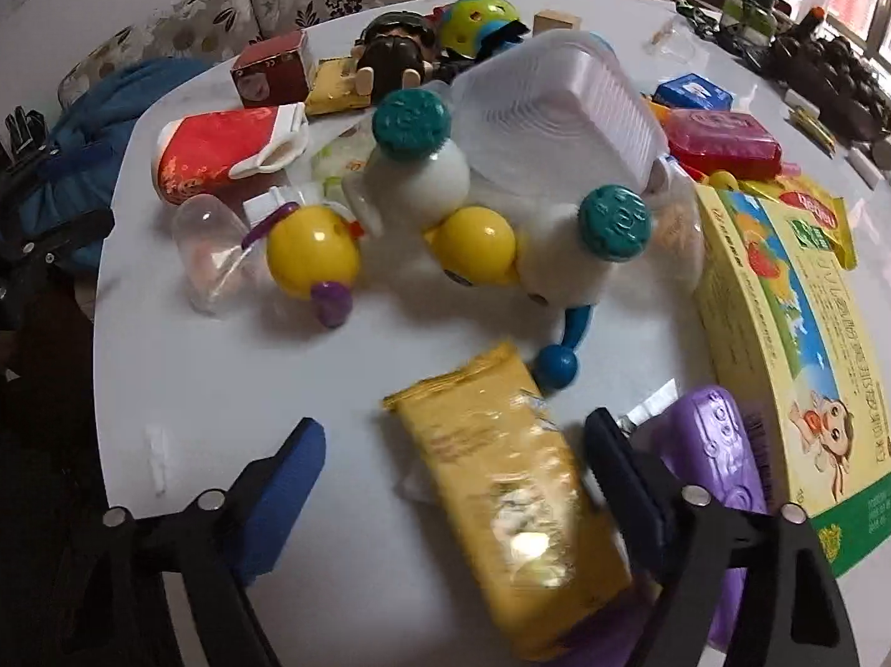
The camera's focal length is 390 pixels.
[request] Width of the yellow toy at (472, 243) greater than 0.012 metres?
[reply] yep
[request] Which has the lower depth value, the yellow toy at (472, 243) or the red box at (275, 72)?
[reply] The yellow toy is closer.
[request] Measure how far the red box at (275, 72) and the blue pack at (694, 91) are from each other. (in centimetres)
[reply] Roughly 29.9 centimetres in a straight line.
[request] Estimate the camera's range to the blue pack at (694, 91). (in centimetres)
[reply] That's 20.2 centimetres.
